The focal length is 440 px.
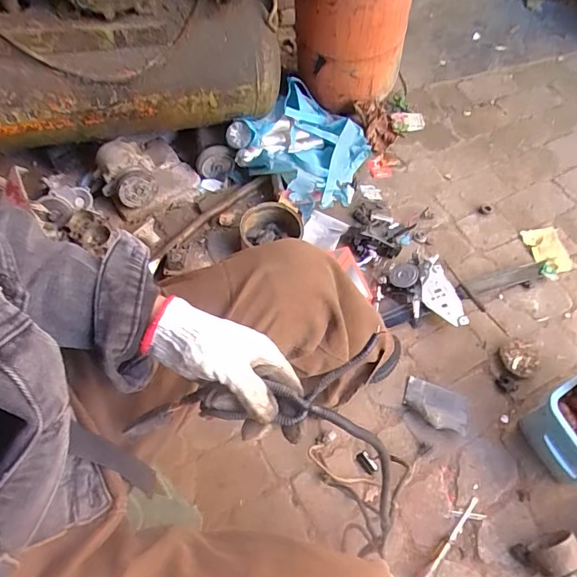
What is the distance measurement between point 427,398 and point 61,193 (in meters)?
0.947

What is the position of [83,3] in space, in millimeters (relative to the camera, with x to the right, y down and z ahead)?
(-372, -518, 804)

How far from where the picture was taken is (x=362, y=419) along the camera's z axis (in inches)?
37.73

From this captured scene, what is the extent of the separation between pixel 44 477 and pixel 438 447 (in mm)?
821

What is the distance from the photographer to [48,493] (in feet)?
0.955

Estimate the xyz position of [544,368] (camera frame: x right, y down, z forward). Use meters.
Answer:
(0.596, 0.185, 1.021)

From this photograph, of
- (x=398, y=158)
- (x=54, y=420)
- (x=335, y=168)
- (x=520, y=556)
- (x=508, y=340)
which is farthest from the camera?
(x=398, y=158)

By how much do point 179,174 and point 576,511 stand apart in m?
1.180

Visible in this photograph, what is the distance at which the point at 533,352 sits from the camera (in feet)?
3.322

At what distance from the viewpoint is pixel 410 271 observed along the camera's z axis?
107.1cm

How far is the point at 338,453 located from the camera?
0.909 meters

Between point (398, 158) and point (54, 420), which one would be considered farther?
point (398, 158)

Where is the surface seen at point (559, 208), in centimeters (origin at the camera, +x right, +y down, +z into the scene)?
(78.9, -23.4, 127.0)

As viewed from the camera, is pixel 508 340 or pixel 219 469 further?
pixel 508 340

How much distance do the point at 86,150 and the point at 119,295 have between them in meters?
1.008

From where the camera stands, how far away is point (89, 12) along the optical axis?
2.744 ft

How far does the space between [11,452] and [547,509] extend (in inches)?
38.79

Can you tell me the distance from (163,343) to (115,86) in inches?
29.07

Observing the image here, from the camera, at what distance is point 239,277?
0.541 m

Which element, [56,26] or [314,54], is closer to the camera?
[56,26]

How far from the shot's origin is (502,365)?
100.2 cm

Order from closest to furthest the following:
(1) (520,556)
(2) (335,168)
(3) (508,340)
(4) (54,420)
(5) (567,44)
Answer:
1. (4) (54,420)
2. (1) (520,556)
3. (3) (508,340)
4. (2) (335,168)
5. (5) (567,44)

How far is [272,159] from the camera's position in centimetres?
110.2
